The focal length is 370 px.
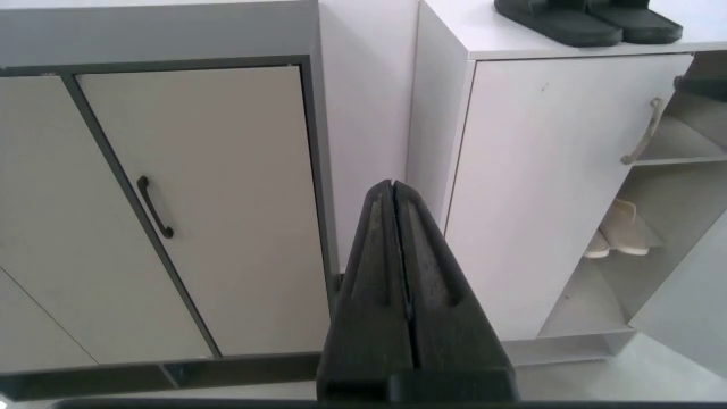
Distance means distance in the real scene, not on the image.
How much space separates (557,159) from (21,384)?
1.204 metres

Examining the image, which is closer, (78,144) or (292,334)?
(78,144)

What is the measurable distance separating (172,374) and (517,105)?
86.1 cm

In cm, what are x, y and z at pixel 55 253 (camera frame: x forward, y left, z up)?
(54.6, 45.8, -6.7)

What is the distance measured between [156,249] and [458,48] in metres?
0.508

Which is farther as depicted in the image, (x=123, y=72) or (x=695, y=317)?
(x=695, y=317)

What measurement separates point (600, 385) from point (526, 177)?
0.669 meters

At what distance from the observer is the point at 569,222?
0.567m

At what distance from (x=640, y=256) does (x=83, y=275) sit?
3.459 ft

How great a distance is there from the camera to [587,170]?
507 mm

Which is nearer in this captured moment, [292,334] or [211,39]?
[211,39]

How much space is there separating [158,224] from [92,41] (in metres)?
0.247

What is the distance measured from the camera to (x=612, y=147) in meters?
0.485

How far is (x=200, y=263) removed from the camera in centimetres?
58.3

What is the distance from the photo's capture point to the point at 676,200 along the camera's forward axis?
699 mm

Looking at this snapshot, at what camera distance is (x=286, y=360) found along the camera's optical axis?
34.60 inches

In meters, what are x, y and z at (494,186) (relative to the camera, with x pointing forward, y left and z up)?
(0.518, -0.184, 0.031)

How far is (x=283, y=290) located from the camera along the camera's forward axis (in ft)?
2.105

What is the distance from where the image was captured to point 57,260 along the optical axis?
55.5cm

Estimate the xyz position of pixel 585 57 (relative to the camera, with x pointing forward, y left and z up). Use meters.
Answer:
(0.409, -0.248, 0.169)

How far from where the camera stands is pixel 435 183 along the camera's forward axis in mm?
568

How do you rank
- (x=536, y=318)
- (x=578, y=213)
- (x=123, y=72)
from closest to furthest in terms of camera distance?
1. (x=123, y=72)
2. (x=578, y=213)
3. (x=536, y=318)

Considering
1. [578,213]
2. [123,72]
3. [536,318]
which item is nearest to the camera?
[123,72]
